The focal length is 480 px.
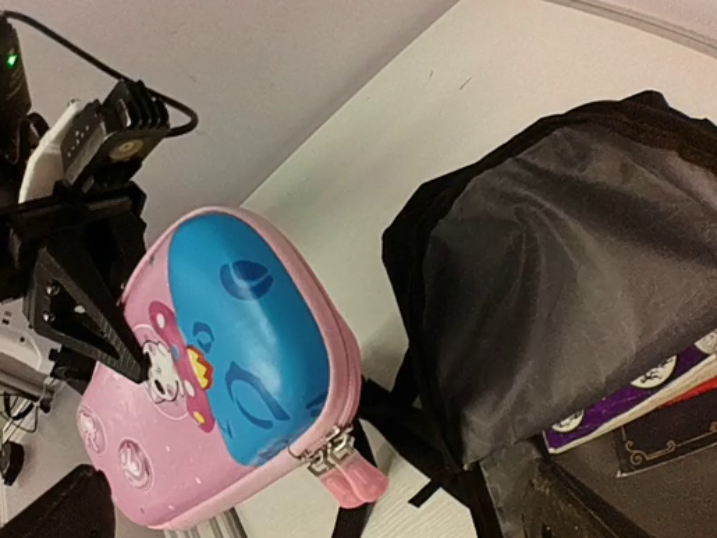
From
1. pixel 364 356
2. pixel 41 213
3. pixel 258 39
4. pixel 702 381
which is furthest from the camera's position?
pixel 258 39

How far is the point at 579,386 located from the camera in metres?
0.259

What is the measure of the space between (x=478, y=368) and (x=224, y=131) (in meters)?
0.499

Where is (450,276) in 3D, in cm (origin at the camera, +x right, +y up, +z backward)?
(5.8, -0.5, -30.0)

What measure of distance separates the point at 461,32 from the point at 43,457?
0.938m

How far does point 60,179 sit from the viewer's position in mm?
207

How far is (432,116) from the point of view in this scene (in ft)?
1.874

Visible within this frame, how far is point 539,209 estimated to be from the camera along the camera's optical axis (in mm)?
279

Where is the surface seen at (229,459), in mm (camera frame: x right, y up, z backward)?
(-51, -77, -178)

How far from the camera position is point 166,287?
178 mm

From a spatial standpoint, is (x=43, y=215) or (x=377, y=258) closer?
(x=43, y=215)

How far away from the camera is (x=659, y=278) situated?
24.0 centimetres

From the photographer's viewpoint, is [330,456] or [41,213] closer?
[330,456]

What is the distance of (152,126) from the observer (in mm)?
180

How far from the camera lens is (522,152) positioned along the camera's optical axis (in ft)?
0.950

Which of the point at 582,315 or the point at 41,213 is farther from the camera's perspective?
the point at 582,315

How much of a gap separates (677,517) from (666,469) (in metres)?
0.035

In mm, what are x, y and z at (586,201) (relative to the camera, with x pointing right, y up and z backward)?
(138, 40, -265)

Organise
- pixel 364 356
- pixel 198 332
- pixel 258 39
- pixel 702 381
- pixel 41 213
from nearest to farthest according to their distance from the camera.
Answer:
pixel 198 332 < pixel 41 213 < pixel 702 381 < pixel 364 356 < pixel 258 39

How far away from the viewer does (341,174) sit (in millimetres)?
603

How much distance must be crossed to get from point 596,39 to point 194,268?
0.557 metres

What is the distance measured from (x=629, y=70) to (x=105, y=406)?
1.894ft

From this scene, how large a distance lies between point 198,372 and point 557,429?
8.55 inches
